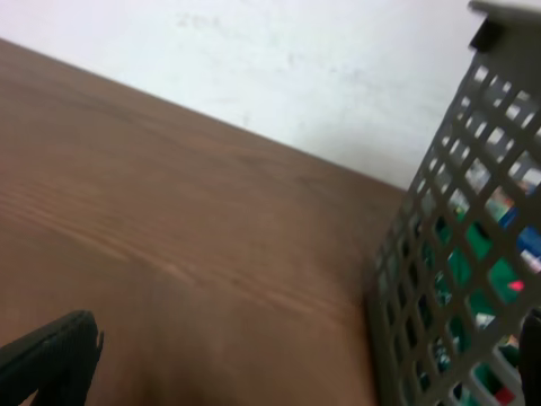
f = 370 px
Q1. From this vantage point, how far off is the spot at pixel (503, 107)? In millimetres, please. Answer in a sentence.
A1. I'd say 222 mm.

Q2. From this vantage point, how far off is the spot at pixel (185, 42)? In millimetres, please. Answer in a sentence.
A2. I'd say 557 mm.

Q3. From this vantage point, how far off is the spot at pixel (435, 178)? In millimetres, please. Answer in a sentence.
A3. I'd say 290 mm.

